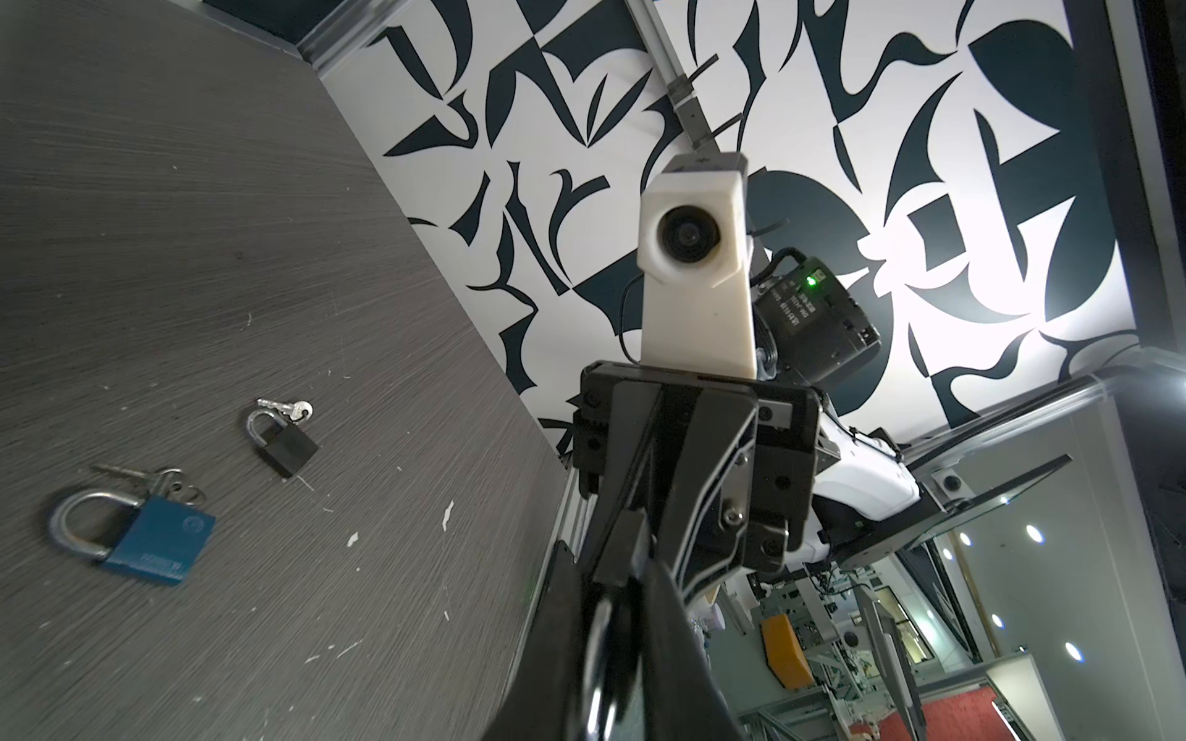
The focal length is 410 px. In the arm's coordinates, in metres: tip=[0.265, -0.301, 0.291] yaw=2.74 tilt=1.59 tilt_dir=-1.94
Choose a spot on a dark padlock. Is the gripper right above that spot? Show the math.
Dark padlock: at (290, 449)
Spot straight below the gripper: below the image
Gap right in the image ≈ -0.039 m
Gap up in the image ≈ 0.197 m
Image right, in the arm's axes = (cos(yaw), sin(yaw)) = (cos(2.74), sin(2.74)) = (-0.920, 0.391)
Image up, in the arm's axes = (-sin(yaw), cos(yaw)) = (-0.391, -0.920)
Move = gap right * image right + gap up * image up = -0.039 * (-0.920, 0.391) + 0.197 * (-0.391, -0.920) = (-0.041, -0.196) m
Goal = tip + move = (0.265, -0.301) + (-0.041, -0.196) = (0.224, -0.497) m
Distance to move = sqrt((-0.041)^2 + (-0.196)^2) = 0.200 m
Lined up (within 0.02 m)? 0.200 >= 0.02, so no
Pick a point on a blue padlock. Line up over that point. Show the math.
Blue padlock: at (158, 549)
Spot straight below the gripper: below the image
Gap right in the image ≈ -0.047 m
Gap up in the image ≈ 0.104 m
Image right, in the arm's axes = (cos(yaw), sin(yaw)) = (cos(2.74), sin(2.74)) = (-0.920, 0.391)
Image up, in the arm's axes = (-sin(yaw), cos(yaw)) = (-0.391, -0.920)
Move = gap right * image right + gap up * image up = -0.047 * (-0.920, 0.391) + 0.104 * (-0.391, -0.920) = (0.003, -0.114) m
Goal = tip + move = (0.265, -0.301) + (0.003, -0.114) = (0.268, -0.415) m
Distance to move = sqrt(0.003^2 + (-0.114)^2) = 0.114 m
Lined up to begin with (within 0.02 m)? 0.114 >= 0.02, so no
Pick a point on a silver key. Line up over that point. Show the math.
Silver key: at (298, 410)
Spot straight below the gripper: below the image
Gap right in the image ≈ -0.056 m
Gap up in the image ≈ 0.232 m
Image right, in the arm's axes = (cos(yaw), sin(yaw)) = (cos(2.74), sin(2.74)) = (-0.920, 0.391)
Image up, in the arm's axes = (-sin(yaw), cos(yaw)) = (-0.391, -0.920)
Move = gap right * image right + gap up * image up = -0.056 * (-0.920, 0.391) + 0.232 * (-0.391, -0.920) = (-0.039, -0.235) m
Goal = tip + move = (0.265, -0.301) + (-0.039, -0.235) = (0.226, -0.536) m
Distance to move = sqrt((-0.039)^2 + (-0.235)^2) = 0.238 m
Lined up to begin with (within 0.02 m)? 0.238 >= 0.02, so no
